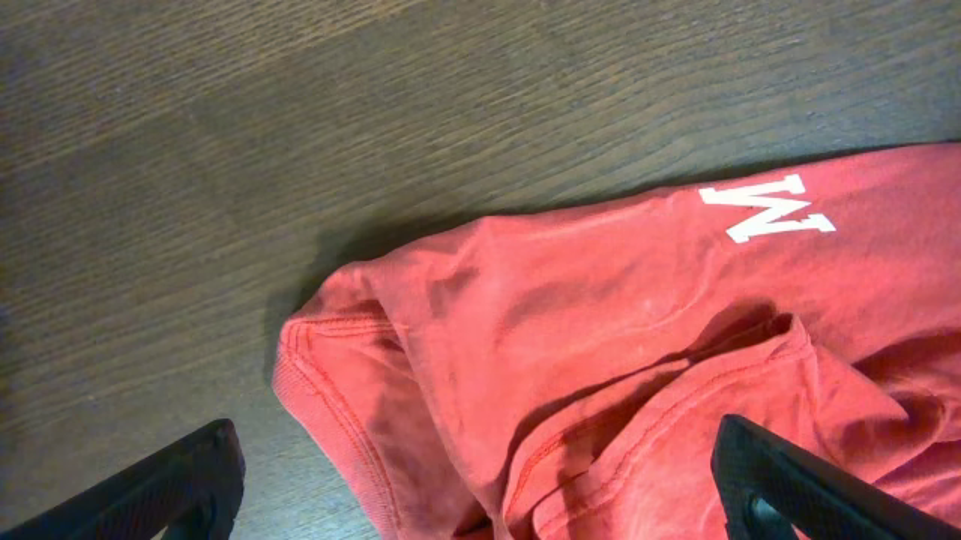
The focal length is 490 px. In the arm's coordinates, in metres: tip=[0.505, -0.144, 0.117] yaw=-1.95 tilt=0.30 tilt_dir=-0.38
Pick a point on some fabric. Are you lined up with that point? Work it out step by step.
Fabric: pixel (518, 362)
Spot straight below the gripper: (479, 317)
Gap right in the picture ≈ 0.016 m
Gap up in the picture ≈ -0.022 m
Picture right, in the arm's axes = (cos(yaw), sin(yaw)) = (cos(-1.95), sin(-1.95)) = (-0.370, -0.929)
Picture up, in the arm's axes = (-sin(yaw), cos(yaw)) = (0.929, -0.370)
Move = gap right × picture right + gap up × picture up = 0.016 × (-0.370, -0.929) + (-0.022) × (0.929, -0.370) = (-0.026, -0.007) m
Target = tip + move = (0.505, -0.144) + (-0.026, -0.007) = (0.479, -0.151) m
Length of the move = √((-0.026)² + (-0.007)²) = 0.027 m
Lined up (within 0.02 m)? 0.027 ≥ 0.02, so no
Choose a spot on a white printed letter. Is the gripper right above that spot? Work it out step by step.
White printed letter: pixel (745, 195)
Spot straight below the gripper: (479, 317)
Gap right in the picture ≈ 0.109 m
Gap up in the picture ≈ 0.049 m
Picture right, in the arm's axes = (cos(yaw), sin(yaw)) = (cos(-1.95), sin(-1.95)) = (-0.370, -0.929)
Picture up, in the arm's axes = (-sin(yaw), cos(yaw)) = (0.929, -0.370)
Move = gap right × picture right + gap up × picture up = 0.109 × (-0.370, -0.929) + 0.049 × (0.929, -0.370) = (0.005, -0.119) m
Target = tip + move = (0.505, -0.144) + (0.005, -0.119) = (0.510, -0.263) m
Length of the move = √(0.005² + (-0.119)²) = 0.119 m
Lined up (within 0.02 m)? 0.119 ≥ 0.02, so no
